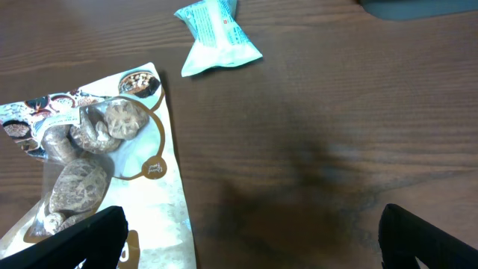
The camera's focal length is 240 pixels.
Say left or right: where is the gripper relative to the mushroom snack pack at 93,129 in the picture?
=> right
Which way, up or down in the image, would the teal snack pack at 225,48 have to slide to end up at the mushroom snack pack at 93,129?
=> down
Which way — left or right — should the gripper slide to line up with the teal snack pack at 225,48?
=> left
